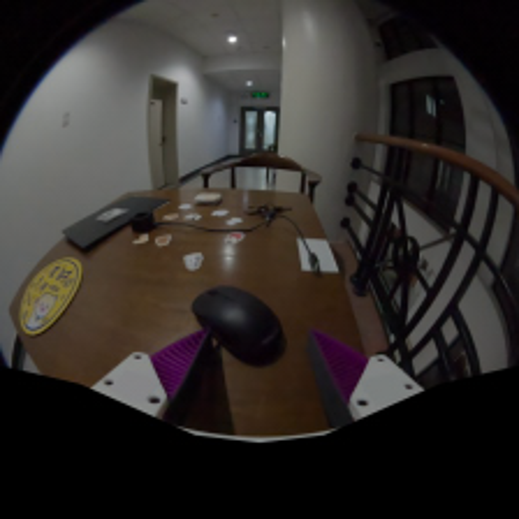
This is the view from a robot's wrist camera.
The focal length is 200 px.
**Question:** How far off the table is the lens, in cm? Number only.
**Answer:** 18

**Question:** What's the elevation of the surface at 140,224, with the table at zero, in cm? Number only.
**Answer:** 2

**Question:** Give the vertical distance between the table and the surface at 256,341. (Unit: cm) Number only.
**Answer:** 3

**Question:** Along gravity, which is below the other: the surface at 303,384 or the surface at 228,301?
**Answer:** surface at 303,384

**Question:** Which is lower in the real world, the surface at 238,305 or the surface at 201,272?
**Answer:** surface at 201,272

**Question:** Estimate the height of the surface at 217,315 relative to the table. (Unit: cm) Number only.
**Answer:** 4

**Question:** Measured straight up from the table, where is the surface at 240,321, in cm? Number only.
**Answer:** 4

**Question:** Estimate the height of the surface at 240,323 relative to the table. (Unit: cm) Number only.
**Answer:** 4

